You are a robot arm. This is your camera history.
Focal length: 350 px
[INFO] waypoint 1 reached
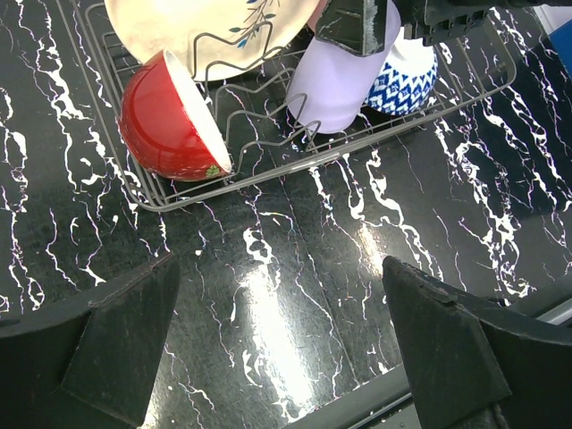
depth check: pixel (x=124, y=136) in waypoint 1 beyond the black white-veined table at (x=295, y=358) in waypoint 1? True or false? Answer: False
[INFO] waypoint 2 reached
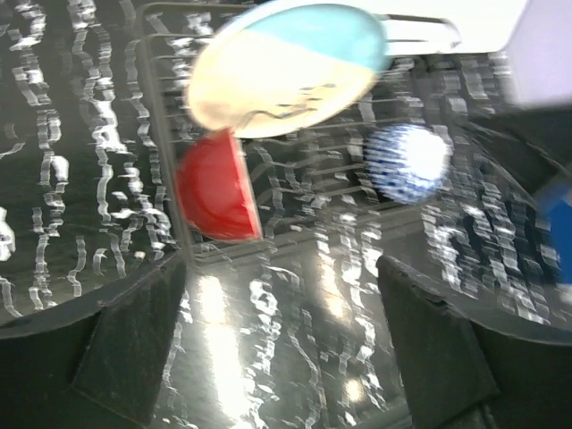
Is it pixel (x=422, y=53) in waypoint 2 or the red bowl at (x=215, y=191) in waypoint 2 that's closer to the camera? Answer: The red bowl at (x=215, y=191) in waypoint 2
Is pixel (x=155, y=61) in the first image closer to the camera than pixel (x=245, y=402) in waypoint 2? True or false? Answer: True
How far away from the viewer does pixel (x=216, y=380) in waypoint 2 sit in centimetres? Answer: 38.4 cm
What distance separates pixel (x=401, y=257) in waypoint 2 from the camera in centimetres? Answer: 50.1 cm
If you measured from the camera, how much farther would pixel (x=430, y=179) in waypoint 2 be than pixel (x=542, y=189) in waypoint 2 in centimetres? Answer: 24.6 cm
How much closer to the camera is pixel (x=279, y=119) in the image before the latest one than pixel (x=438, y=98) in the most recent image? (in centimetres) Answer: 16.0 cm
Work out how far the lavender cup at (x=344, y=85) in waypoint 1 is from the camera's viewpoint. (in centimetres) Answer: 32.4 cm
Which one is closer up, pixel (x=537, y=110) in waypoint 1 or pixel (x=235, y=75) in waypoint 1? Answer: Pixel (x=235, y=75) in waypoint 1
